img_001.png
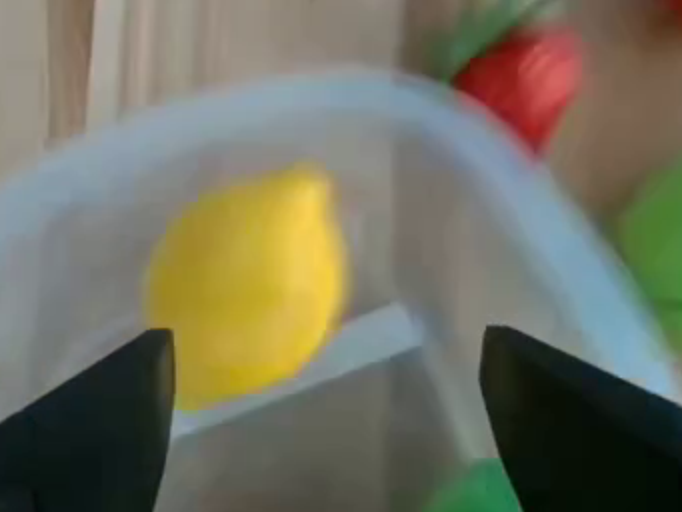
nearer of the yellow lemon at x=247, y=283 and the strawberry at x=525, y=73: yellow lemon
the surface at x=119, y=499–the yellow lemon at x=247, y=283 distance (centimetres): 6
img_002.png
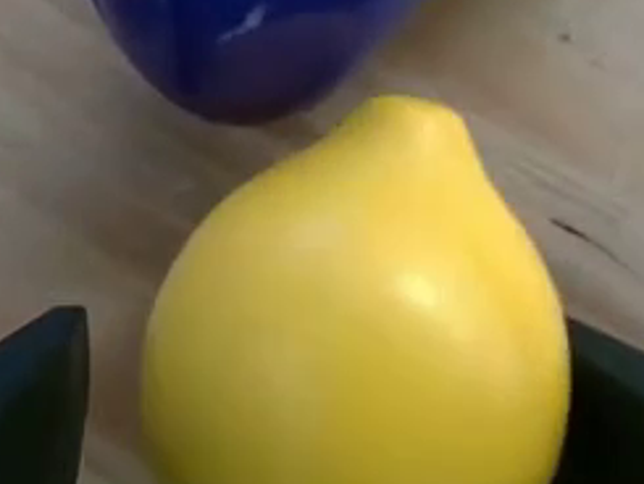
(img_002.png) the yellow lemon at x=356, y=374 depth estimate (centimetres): 8
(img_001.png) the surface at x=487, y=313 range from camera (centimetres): 17
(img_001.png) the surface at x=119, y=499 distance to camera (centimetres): 8
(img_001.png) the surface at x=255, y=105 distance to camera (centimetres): 18
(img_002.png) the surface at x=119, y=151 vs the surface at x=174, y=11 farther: surface at x=119, y=151
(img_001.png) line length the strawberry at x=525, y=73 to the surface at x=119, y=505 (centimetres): 13
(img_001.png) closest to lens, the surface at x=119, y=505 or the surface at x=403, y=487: surface at x=119, y=505
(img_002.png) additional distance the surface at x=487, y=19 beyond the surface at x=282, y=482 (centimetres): 3
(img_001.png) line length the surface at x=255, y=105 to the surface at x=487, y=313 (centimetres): 8
